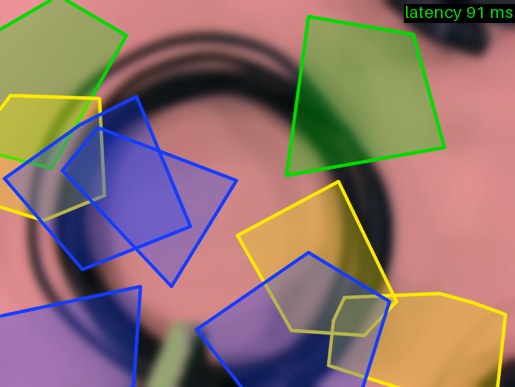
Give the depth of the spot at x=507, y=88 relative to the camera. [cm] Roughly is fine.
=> 26
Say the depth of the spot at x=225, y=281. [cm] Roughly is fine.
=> 25
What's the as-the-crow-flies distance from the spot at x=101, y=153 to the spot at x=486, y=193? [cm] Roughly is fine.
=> 18
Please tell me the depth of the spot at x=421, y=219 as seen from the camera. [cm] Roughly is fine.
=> 25
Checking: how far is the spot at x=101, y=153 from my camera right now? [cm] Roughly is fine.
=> 25
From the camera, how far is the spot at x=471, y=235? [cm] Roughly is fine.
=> 25
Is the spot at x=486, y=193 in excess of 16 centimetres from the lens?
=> Yes
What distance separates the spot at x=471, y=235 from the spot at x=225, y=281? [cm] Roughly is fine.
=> 12
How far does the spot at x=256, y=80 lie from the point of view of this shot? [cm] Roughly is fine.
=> 24
